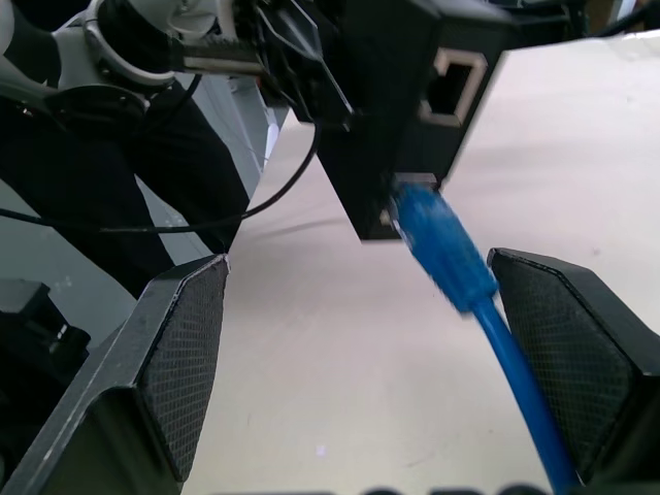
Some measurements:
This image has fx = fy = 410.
Input: Which object, the point at 112,25 or the point at 450,165, has more distance to the camera?
Output: the point at 112,25
Input: How much is the distance from the point at 364,340 to the point at 112,25 in inches?
Output: 9.5 in
Input: Which object lies further away from the lens, the point at 154,56 or the point at 464,257?
Output: the point at 154,56
Input: Which is farther from the spot the photo was taken from, the point at 264,190 or the point at 364,340?
Output: the point at 264,190
Input: I'd like to know the distance between the point at 464,257 and the point at 154,56. Report lengths in inches.
Output: 10.0 in
Input: How far is the point at 264,190 from the point at 450,165 in inches?
Output: 10.1 in
